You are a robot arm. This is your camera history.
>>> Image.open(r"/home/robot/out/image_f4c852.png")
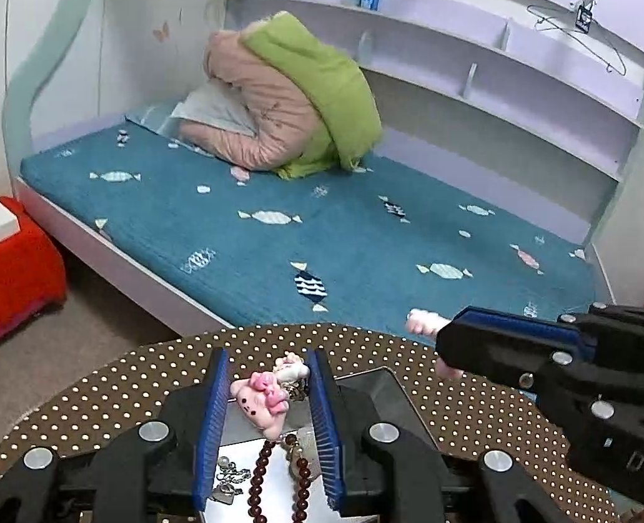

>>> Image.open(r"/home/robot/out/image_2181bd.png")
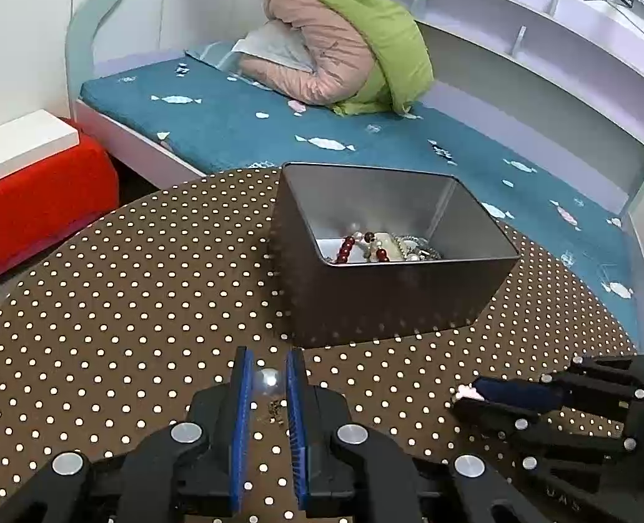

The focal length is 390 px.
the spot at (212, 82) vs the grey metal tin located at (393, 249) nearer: The grey metal tin located at (393, 249)
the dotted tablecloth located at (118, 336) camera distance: 19 cm
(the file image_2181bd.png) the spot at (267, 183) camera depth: 34 cm
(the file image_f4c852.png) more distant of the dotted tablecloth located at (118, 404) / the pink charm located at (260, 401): The dotted tablecloth
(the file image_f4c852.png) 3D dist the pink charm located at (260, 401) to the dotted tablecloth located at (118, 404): 19 cm
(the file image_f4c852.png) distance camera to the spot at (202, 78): 166 cm
